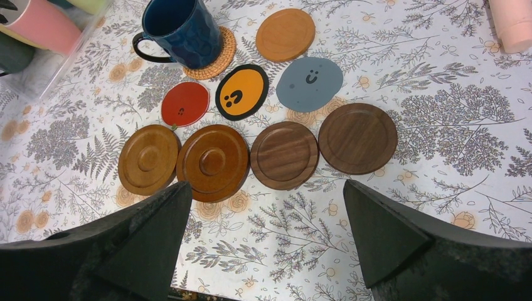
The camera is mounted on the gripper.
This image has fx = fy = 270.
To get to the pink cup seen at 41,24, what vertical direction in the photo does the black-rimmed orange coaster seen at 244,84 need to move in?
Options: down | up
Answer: up
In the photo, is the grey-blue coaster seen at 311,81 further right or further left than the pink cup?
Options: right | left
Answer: right
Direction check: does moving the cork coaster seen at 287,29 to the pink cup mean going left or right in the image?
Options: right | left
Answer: left
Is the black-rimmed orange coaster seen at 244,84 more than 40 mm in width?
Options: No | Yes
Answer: Yes
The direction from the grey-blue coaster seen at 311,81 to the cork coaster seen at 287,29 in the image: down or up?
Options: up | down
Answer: up
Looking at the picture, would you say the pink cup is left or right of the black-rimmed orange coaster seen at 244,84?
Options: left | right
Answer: left
